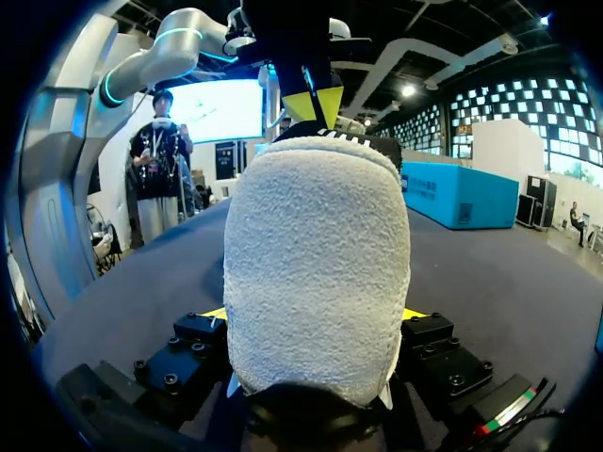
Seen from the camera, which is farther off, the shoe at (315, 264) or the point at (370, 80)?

Farther: the point at (370, 80)

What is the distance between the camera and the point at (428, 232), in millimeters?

Around 352 millimeters.

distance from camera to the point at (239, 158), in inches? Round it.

It's about 154 inches away.

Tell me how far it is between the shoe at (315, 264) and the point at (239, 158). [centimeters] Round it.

Estimated: 449 centimeters.

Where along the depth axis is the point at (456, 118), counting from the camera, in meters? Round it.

Depth: 4.15 meters.

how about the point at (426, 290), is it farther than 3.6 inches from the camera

yep

